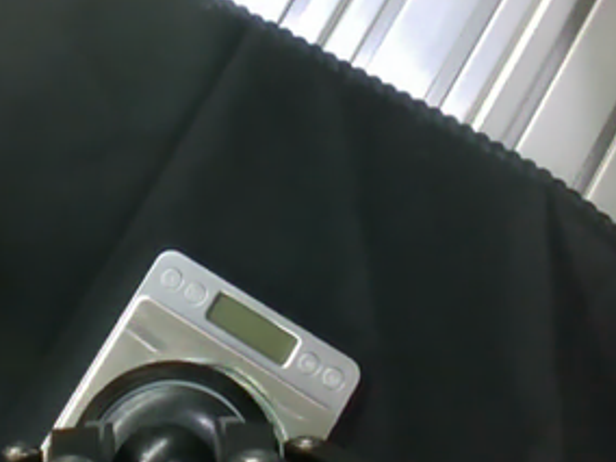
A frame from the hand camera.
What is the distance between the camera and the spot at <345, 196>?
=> approximately 46 cm
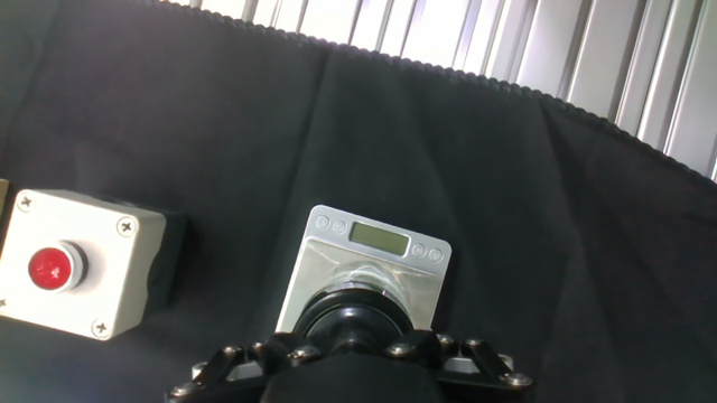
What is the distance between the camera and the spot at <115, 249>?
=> approximately 29 cm
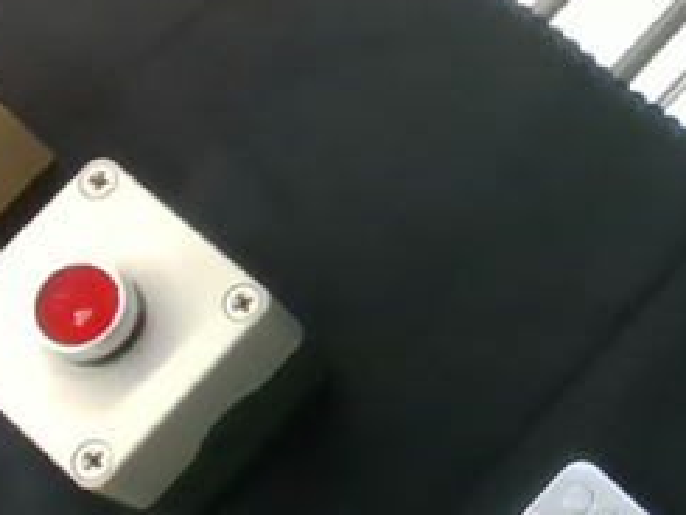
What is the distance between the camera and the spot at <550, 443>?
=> approximately 41 cm
